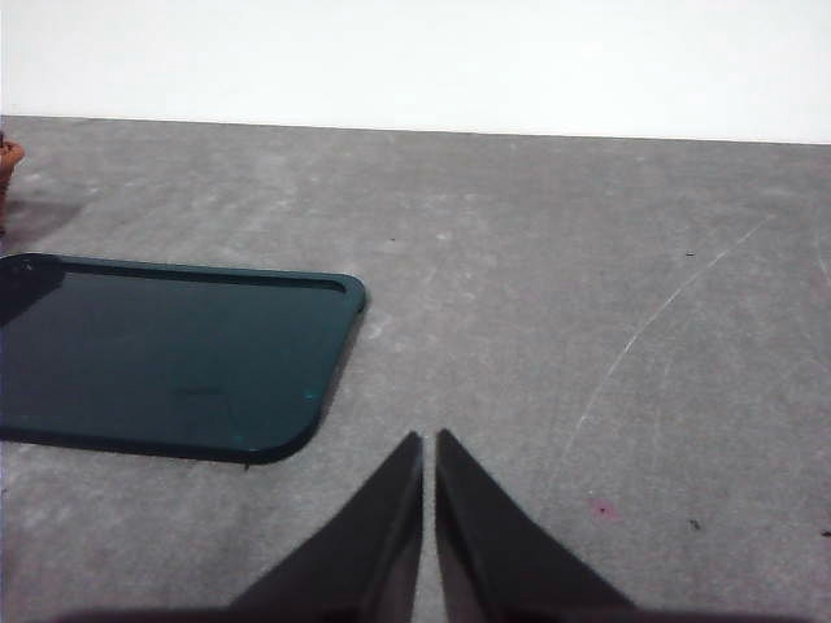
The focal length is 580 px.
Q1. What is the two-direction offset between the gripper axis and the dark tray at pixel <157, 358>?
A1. 15.1cm to the left and 7.3cm down.

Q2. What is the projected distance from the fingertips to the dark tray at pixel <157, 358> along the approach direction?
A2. 19.3cm.

